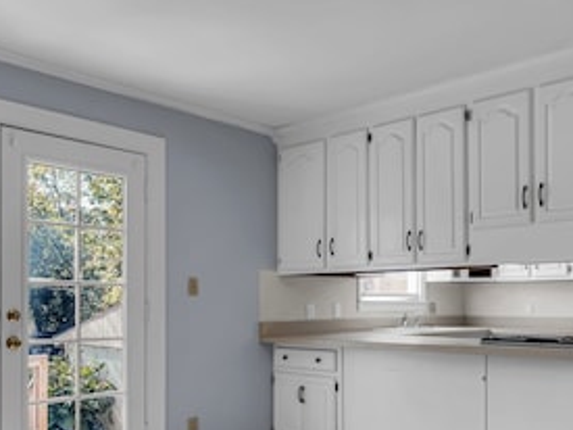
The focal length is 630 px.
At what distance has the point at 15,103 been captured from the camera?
144 inches

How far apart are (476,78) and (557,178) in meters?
0.79

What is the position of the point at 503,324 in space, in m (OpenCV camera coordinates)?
(2.06, 1.04, 5.70)

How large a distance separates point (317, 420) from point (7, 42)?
2.80 m

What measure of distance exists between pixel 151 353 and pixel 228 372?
614mm

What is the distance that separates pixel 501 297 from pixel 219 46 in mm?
3734

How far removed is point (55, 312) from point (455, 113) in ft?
8.24

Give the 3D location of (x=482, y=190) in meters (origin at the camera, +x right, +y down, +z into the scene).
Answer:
(1.12, -0.13, 3.51)

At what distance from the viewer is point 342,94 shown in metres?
4.06

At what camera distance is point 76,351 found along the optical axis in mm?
3674

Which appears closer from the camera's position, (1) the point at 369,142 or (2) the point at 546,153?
(2) the point at 546,153

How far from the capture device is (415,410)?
11.7 feet

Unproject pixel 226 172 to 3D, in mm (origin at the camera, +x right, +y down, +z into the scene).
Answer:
(-387, -270, 4544)

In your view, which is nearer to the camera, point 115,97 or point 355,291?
point 115,97

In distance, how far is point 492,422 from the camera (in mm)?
3146

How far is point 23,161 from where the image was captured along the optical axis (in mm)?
3629

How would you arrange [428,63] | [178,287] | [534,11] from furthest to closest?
[178,287]
[428,63]
[534,11]

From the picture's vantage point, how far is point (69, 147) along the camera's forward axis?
3.81 metres

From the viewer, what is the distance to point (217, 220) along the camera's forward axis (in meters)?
4.43

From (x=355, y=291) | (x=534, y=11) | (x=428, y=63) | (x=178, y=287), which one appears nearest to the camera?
(x=534, y=11)

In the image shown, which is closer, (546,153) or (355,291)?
(546,153)

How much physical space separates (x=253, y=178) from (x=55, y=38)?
1.68 m

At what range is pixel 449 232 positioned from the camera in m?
3.66
